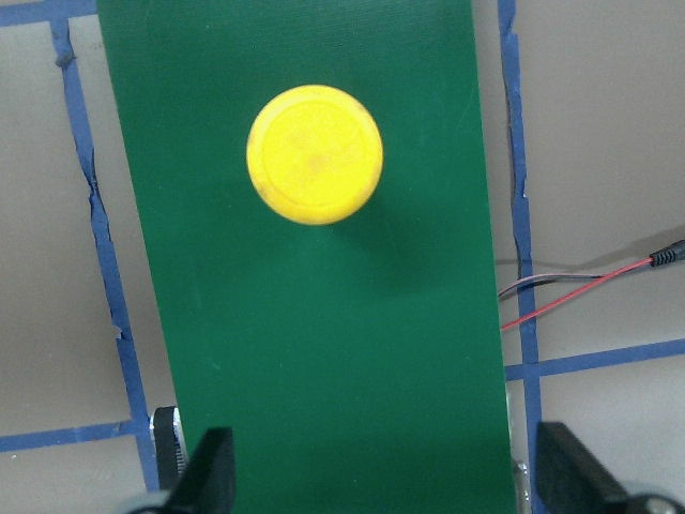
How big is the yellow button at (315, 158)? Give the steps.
Real span: about 4.5 cm
Endpoints: (315, 85), (315, 224)
Apparent span = 224 - 85 = 139 px
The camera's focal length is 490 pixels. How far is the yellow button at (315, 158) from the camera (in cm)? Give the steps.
Distance from the camera = focal length * real span / apparent span = 490 * 4.5 / 139 = 15.9 cm
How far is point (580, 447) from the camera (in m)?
0.128
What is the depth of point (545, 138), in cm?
27.9
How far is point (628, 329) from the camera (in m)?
0.298
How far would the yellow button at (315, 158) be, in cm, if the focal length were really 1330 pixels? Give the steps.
Distance from the camera = focal length * real span / apparent span = 1330 * 4.5 / 139 = 43.1 cm
